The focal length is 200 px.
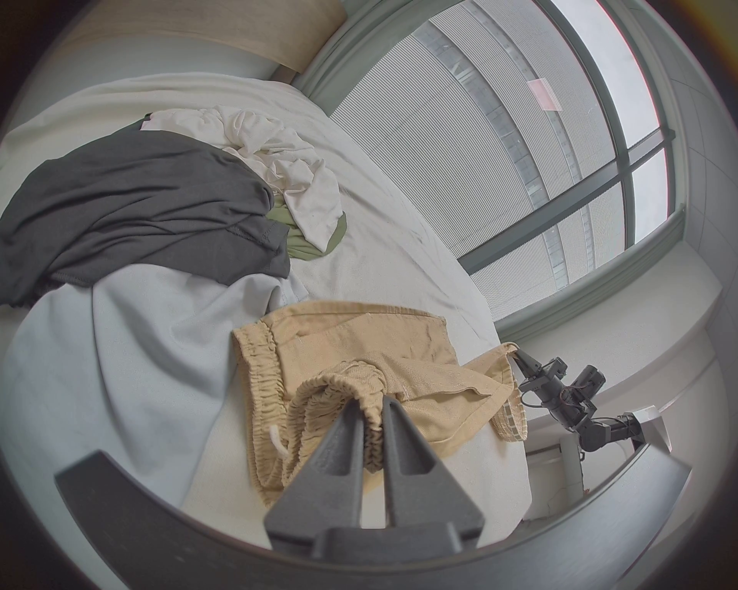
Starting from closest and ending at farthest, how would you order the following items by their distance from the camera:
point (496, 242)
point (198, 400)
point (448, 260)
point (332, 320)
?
point (198, 400) → point (332, 320) → point (448, 260) → point (496, 242)

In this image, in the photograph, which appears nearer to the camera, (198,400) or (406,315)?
(198,400)

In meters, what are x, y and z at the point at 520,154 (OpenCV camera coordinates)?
(0.925, -0.858, 0.861)

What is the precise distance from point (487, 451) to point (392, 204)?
2.719ft

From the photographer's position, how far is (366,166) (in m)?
0.722

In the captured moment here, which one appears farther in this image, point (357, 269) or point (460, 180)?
point (460, 180)

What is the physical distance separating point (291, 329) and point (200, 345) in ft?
0.278

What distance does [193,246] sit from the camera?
12.3cm

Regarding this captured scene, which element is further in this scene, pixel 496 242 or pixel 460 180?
pixel 496 242

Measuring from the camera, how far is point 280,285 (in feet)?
0.571

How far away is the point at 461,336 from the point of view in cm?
58.5

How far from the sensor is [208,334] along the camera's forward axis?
0.407 ft

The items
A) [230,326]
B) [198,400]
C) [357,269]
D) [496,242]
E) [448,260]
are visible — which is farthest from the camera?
[496,242]

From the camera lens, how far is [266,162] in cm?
22.4

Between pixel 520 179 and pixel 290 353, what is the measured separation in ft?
5.046

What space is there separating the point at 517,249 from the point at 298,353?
158.2 centimetres

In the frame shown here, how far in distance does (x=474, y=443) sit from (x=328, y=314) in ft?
1.439

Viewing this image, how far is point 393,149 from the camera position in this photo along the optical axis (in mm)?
955

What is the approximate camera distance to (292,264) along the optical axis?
0.244 m

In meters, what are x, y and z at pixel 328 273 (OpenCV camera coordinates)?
(-0.059, -0.031, 0.286)

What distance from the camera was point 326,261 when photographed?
29.6cm

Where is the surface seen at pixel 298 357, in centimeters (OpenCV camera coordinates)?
(-6.5, 5.8, 17.3)

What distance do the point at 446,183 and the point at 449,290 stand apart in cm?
77.0
